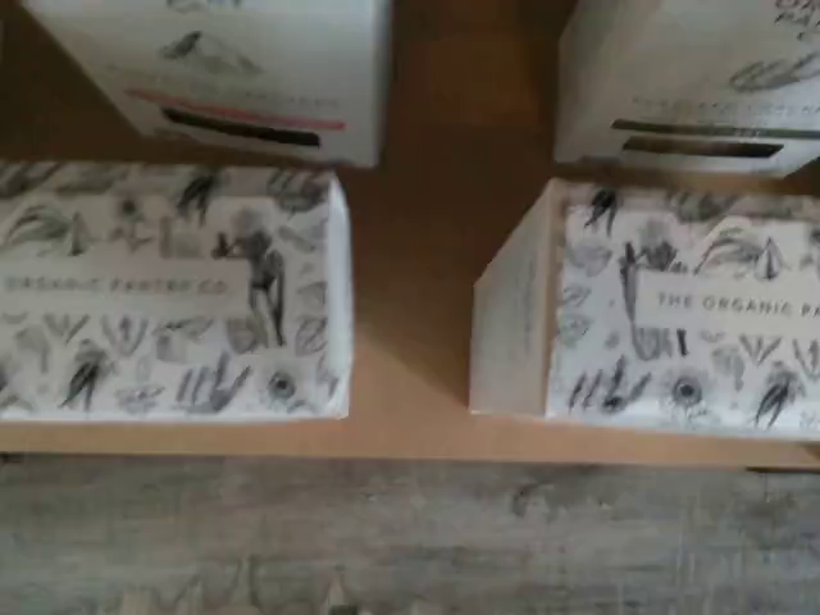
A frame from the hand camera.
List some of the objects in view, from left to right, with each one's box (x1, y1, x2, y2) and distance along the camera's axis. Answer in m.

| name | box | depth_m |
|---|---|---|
| white patterned box | [0, 163, 352, 423] | 0.194 |
| white cardboard box | [24, 0, 392, 167] | 0.289 |
| white patterned box | [472, 181, 820, 439] | 0.200 |
| white cardboard box | [555, 0, 820, 176] | 0.304 |

